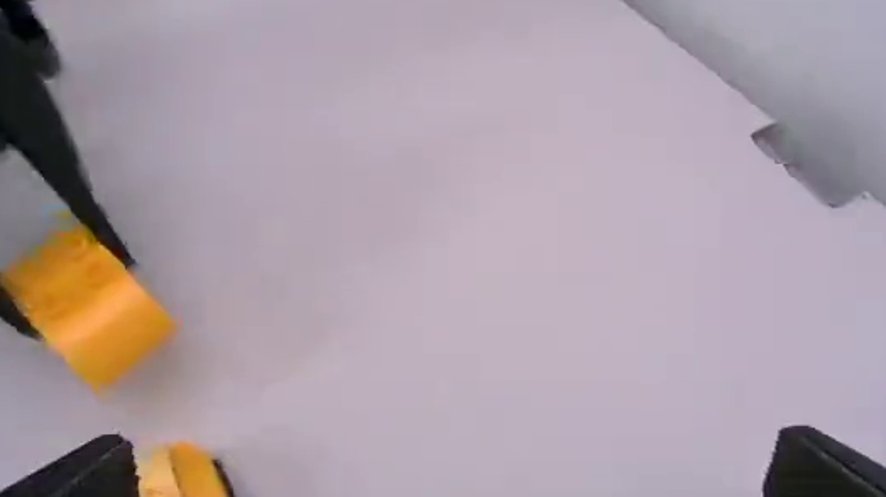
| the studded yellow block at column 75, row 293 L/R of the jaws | left |
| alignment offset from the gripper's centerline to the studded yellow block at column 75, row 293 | left: 4.9in, down: 1.6in |
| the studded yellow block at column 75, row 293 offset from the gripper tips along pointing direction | 4.5in |
